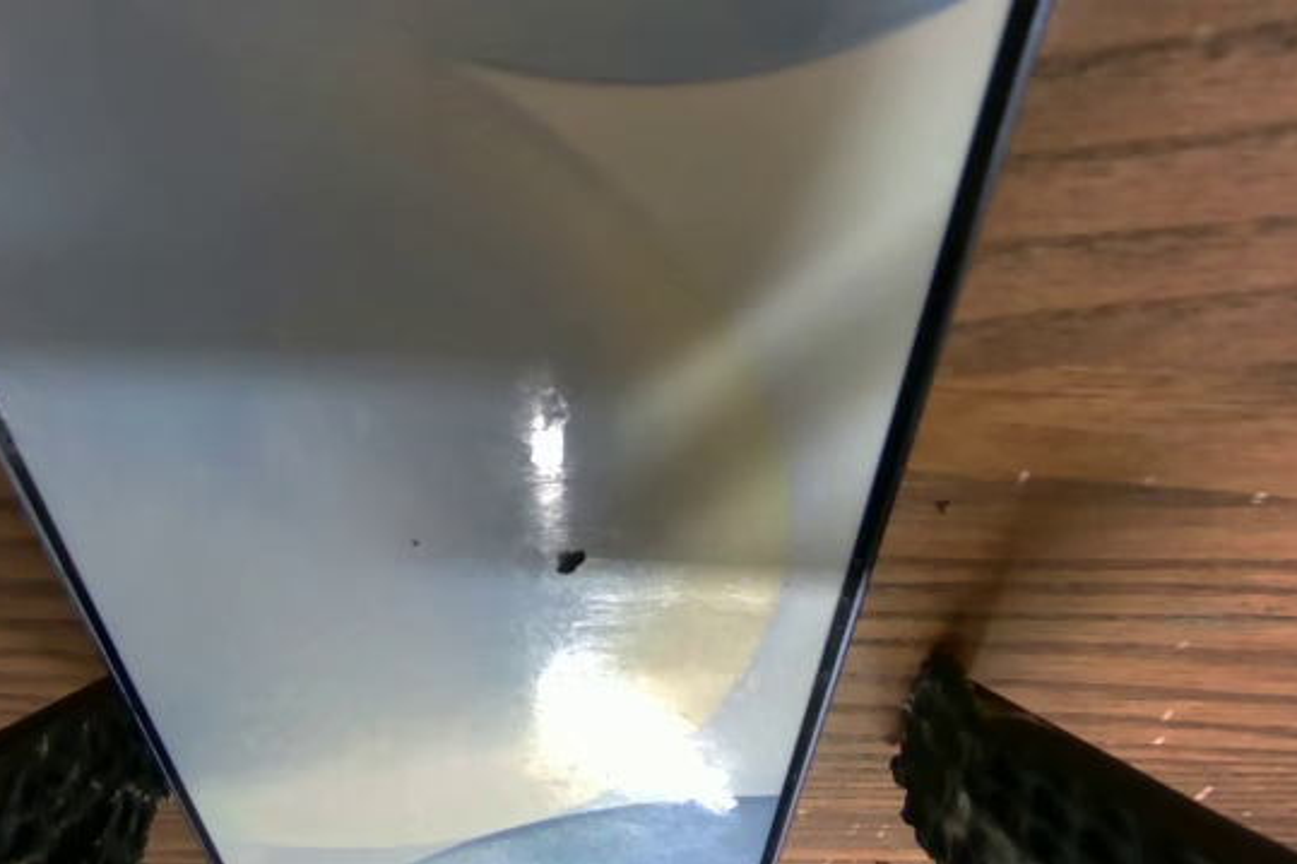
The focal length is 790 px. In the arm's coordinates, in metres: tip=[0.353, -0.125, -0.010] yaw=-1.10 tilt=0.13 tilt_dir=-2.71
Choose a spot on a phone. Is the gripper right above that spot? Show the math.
Phone: pixel (439, 290)
Spot straight below the gripper: (542, 712)
Gap right in the picture ≈ -0.009 m
Gap up in the picture ≈ 0.056 m
Picture right, in the arm's axes = (cos(yaw), sin(yaw)) = (cos(-1.10), sin(-1.10)) = (0.454, -0.891)
Picture up, in the arm's axes = (-sin(yaw), cos(yaw)) = (0.891, 0.454)
Move = gap right · picture right + gap up · picture up = -0.009 · (0.454, -0.891) + 0.056 · (0.891, 0.454) = (0.046, 0.033) m
Goal = tip + move = (0.353, -0.125) + (0.046, 0.033) = (0.399, -0.092) m
Distance to move = √(0.046² + 0.033²) = 0.057 m
Lined up (within 0.02 m)? 0.057 ≥ 0.02, so no
